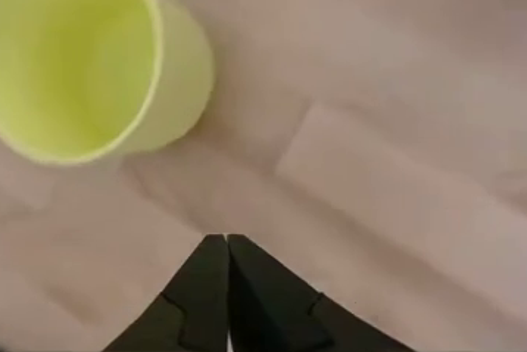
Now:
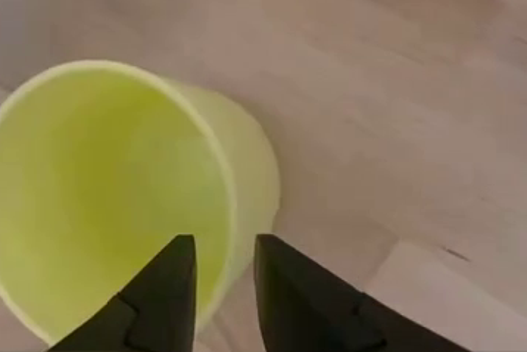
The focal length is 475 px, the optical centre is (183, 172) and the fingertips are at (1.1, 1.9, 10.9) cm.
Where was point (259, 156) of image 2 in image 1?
[197, 51]
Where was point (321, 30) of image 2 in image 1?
out of view
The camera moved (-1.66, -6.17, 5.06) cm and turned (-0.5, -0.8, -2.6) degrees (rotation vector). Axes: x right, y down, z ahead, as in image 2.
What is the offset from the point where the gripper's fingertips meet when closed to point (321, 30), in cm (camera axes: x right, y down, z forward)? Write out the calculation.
Same point in image 1: out of view, so can't triangulate
Estimated depth ≈ 19.6 cm
Right of the camera = (x - centre x) * depth / focal length = (321 - 183) * 19.6 / 475 = 5.7 cm
Down from the camera = (y - centre y) * depth / focal length = (30 - 172) * 19.6 / 475 = -5.9 cm
Offset = (right, down, depth) - fingertips = (5.7, -5.9, 19.6) - (1.1, 1.9, 10.9) = (4.6, -7.8, 8.7) cm
Between the fingers? no
